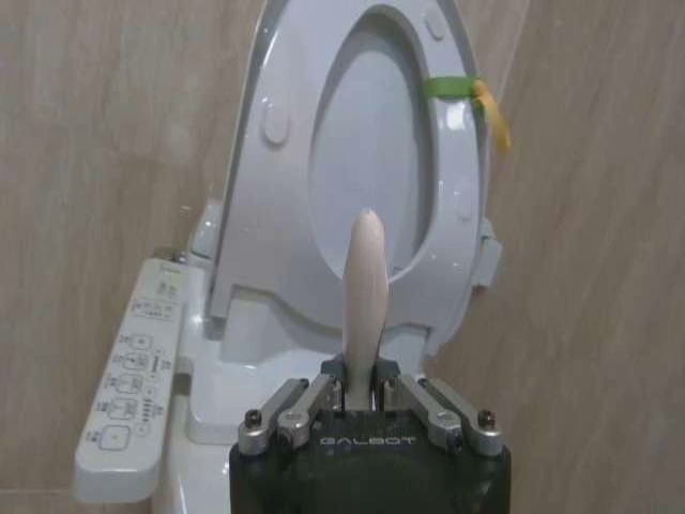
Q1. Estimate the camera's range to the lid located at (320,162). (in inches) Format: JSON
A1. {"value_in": 20.5}

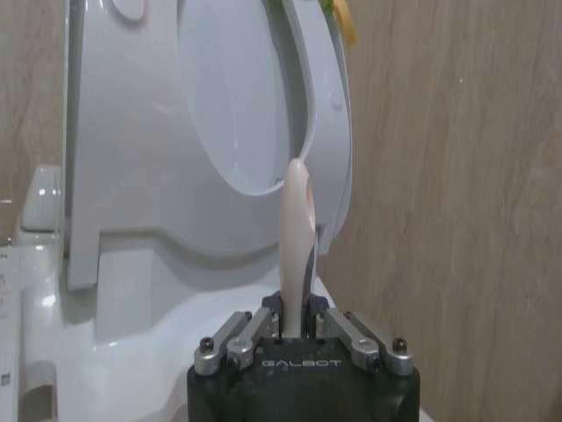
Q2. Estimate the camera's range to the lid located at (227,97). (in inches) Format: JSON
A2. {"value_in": 16.3}

